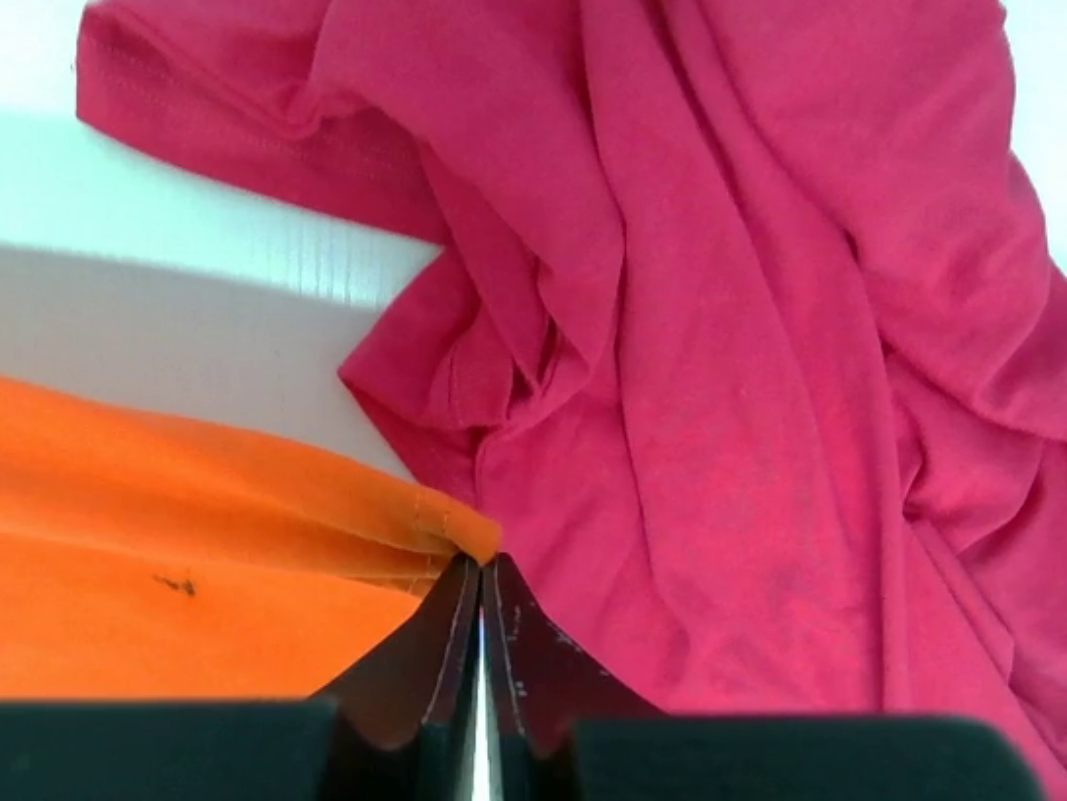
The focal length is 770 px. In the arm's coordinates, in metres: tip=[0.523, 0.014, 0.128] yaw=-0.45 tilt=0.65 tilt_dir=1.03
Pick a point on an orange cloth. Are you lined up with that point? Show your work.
Orange cloth: pixel (59, 547)
Going straight down, the gripper lands at: (461, 461)
Gap right in the picture ≈ -0.123 m
Gap up in the picture ≈ -0.022 m
Picture right, in the arm's axes = (cos(yaw), sin(yaw)) = (cos(-0.45), sin(-0.45)) = (0.900, -0.435)
Picture up, in the arm's axes = (-sin(yaw), cos(yaw)) = (0.435, 0.900)
Move = gap right × picture right + gap up × picture up = -0.123 × (0.900, -0.435) + (-0.022) × (0.435, 0.900) = (-0.120, 0.034) m
Target = tip + move = (0.523, 0.014) + (-0.120, 0.034) = (0.403, 0.048) m
Distance to move = √((-0.120)² + 0.034²) = 0.125 m
Lined up (within 0.02 m)? 0.125 ≥ 0.02, so no
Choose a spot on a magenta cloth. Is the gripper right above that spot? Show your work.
Magenta cloth: pixel (754, 353)
Going straight down, the gripper lands at: (461, 461)
Gap right in the picture ≈ 0.085 m
Gap up in the picture ≈ 0.036 m
Picture right, in the arm's axes = (cos(yaw), sin(yaw)) = (cos(-0.45), sin(-0.45)) = (0.900, -0.435)
Picture up, in the arm's axes = (-sin(yaw), cos(yaw)) = (0.435, 0.900)
Move = gap right × picture right + gap up × picture up = 0.085 × (0.900, -0.435) + 0.036 × (0.435, 0.900) = (0.092, -0.005) m
Target = tip + move = (0.523, 0.014) + (0.092, -0.005) = (0.615, 0.009) m
Distance to move = √(0.092² + (-0.005)²) = 0.092 m
Lined up (within 0.02 m)? 0.092 ≥ 0.02, so no
